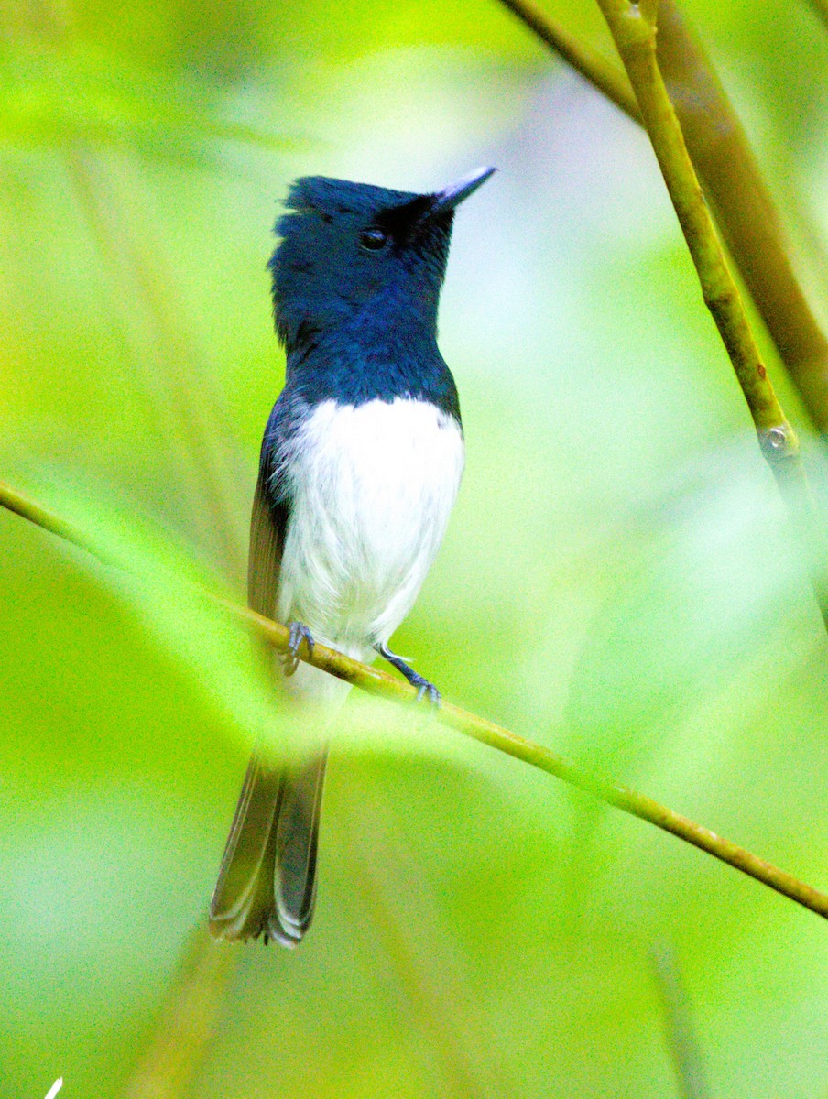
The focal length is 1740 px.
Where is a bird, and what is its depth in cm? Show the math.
Pixel: (342, 496)
Endpoints: (265, 941), (386, 189)
Size in pixels = √((386 − 265)² + (941 − 189)²) = 762 px
Real size ≈ 14.3 cm
Distance = focal length × real size ÷ size in pixels = 1740 × 14.3 ÷ 762 = 32.7 cm
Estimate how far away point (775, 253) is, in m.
0.225
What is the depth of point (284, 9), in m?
0.409
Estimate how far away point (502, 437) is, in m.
0.376
